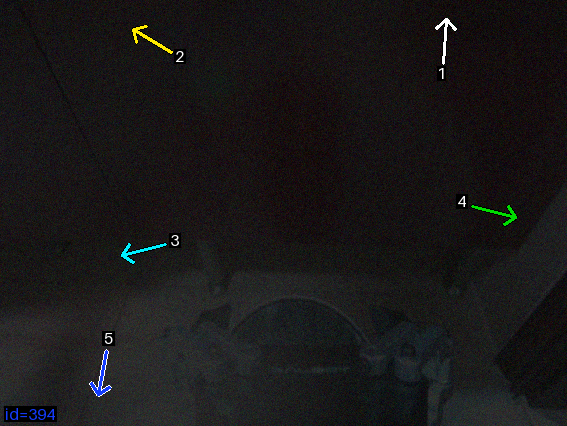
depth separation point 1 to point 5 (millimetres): 287
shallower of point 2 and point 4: point 2
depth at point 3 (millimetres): 801
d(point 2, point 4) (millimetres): 620
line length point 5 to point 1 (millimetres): 789
